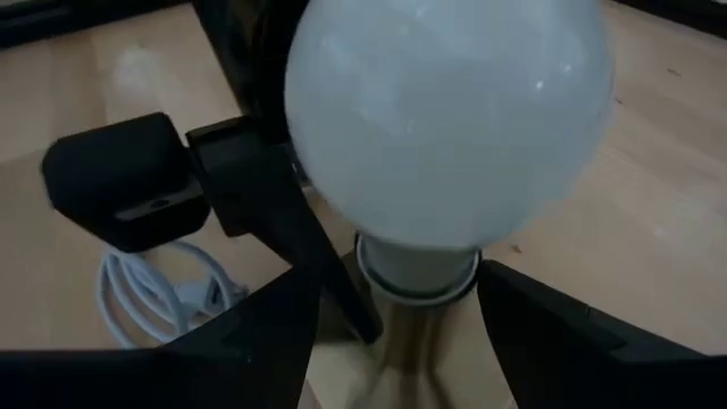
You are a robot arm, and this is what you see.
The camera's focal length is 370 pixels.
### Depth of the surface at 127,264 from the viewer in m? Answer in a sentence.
The surface at 127,264 appears at a camera distance of 0.198 m.

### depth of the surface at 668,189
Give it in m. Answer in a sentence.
The surface at 668,189 sits 0.225 m from the camera.

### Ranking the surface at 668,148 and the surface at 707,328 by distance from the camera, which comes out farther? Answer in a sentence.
Depth comparison of the surface at 668,148 and the surface at 707,328: the farther is the surface at 668,148.

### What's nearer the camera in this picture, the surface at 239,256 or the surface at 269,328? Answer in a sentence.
The nearer to the camera, of the surface at 239,256 and the surface at 269,328, is the surface at 269,328.

